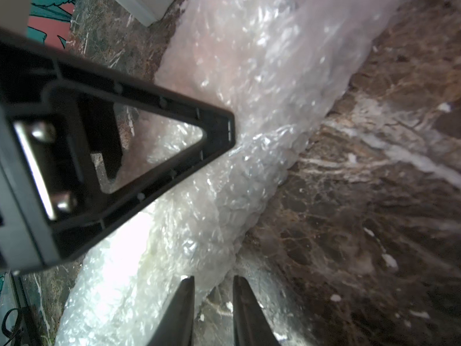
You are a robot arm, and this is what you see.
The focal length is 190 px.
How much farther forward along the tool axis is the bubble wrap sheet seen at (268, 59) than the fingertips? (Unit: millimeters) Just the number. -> 32
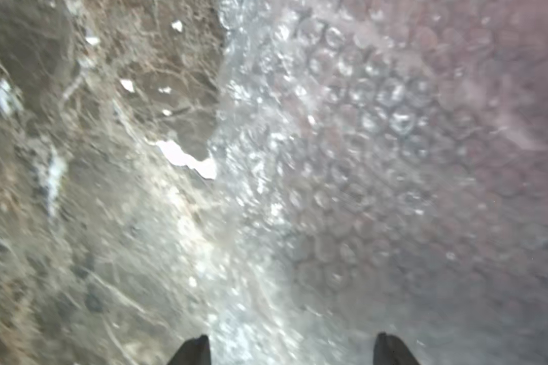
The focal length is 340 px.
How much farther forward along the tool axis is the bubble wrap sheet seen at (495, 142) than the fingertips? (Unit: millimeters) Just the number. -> 58
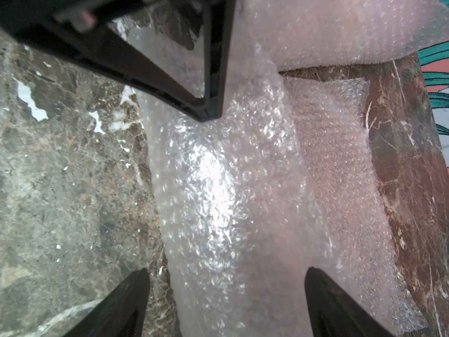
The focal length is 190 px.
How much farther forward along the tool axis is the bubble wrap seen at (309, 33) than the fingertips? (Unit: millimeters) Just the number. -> 137
